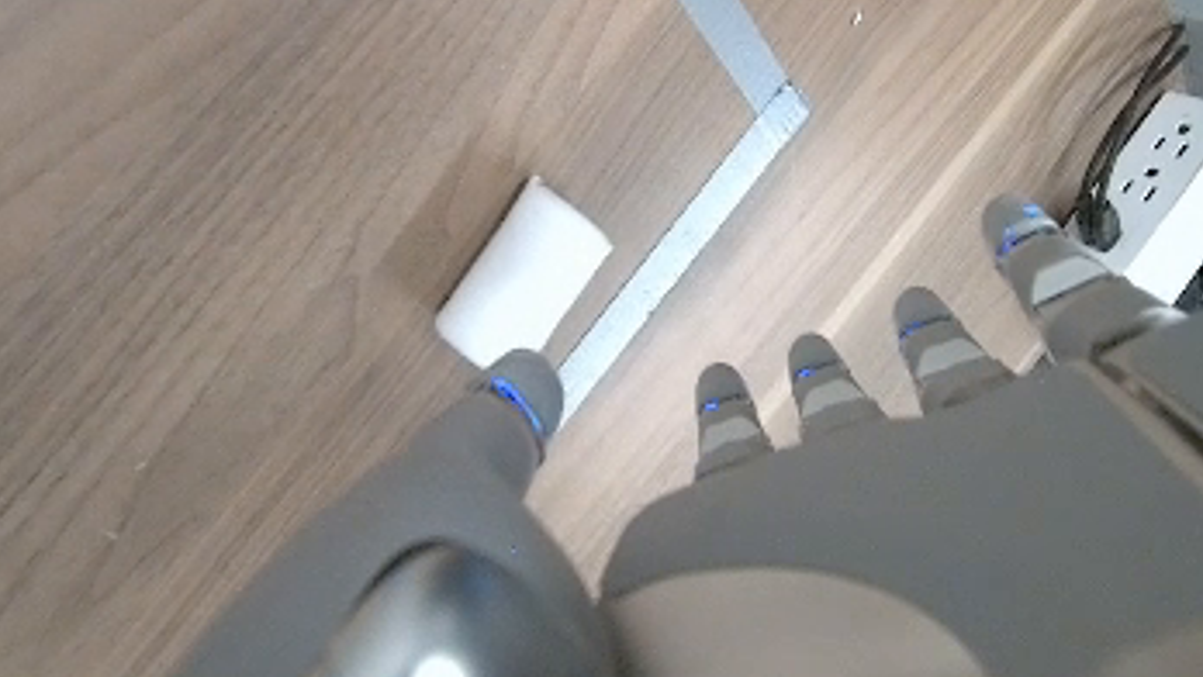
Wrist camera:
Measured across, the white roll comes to 3.2 cm.
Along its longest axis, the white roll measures 5.3 cm.
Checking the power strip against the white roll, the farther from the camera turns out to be the power strip.
